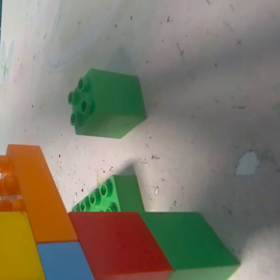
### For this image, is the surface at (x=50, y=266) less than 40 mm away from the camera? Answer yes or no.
no

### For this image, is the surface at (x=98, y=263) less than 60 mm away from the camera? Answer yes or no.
no

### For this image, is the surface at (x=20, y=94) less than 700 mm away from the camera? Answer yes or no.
yes

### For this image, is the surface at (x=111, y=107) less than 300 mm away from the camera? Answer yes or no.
yes

